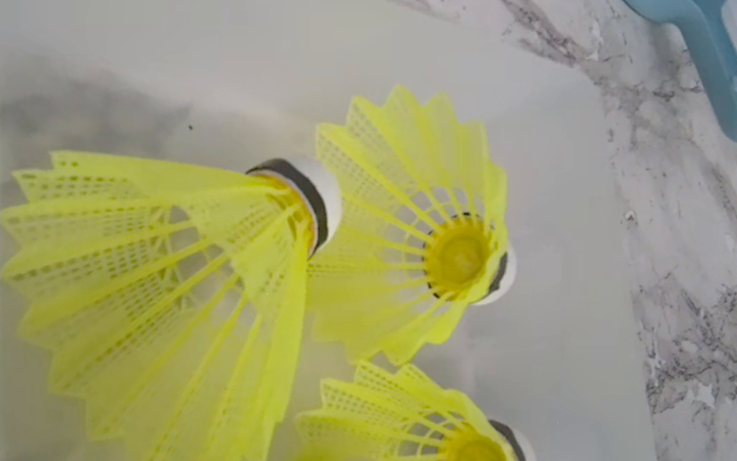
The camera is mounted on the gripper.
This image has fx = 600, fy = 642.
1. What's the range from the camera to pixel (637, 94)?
Maybe 36.2 cm.
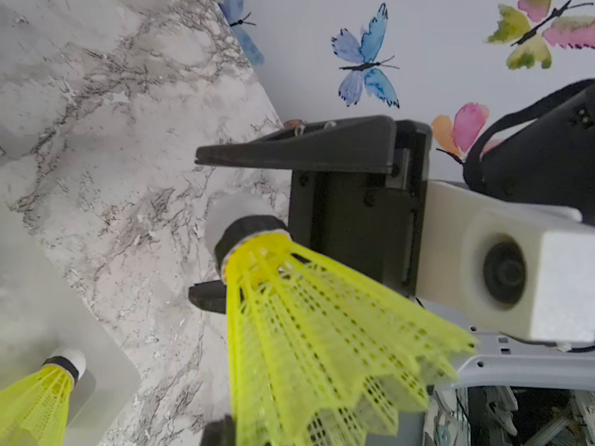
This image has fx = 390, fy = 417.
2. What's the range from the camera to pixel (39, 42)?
Maybe 30.9 cm.
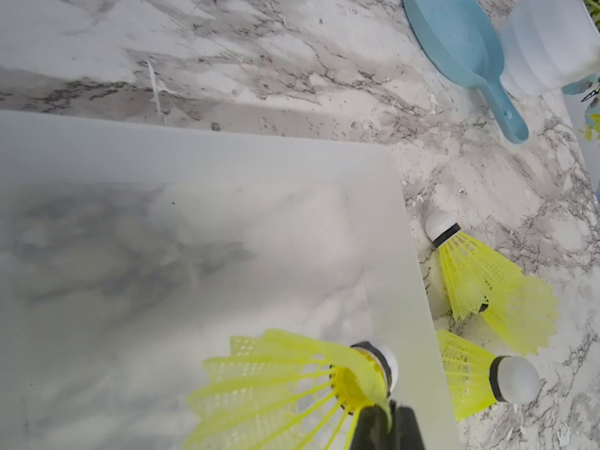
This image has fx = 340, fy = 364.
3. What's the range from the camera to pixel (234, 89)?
Maybe 23.2 cm.
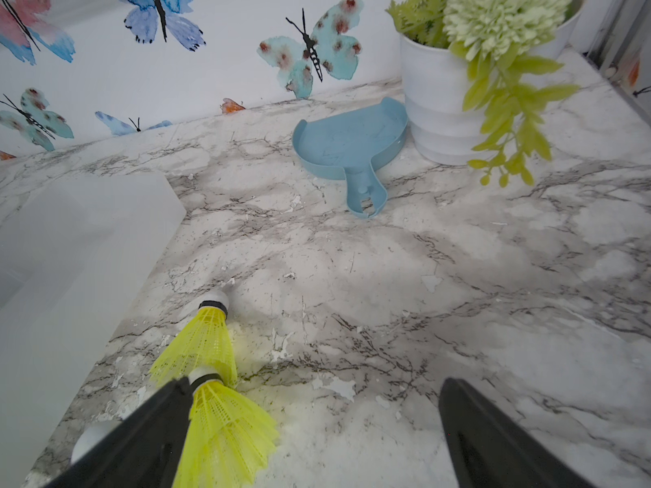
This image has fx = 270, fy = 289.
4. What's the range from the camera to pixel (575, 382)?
Maybe 18.1 cm.
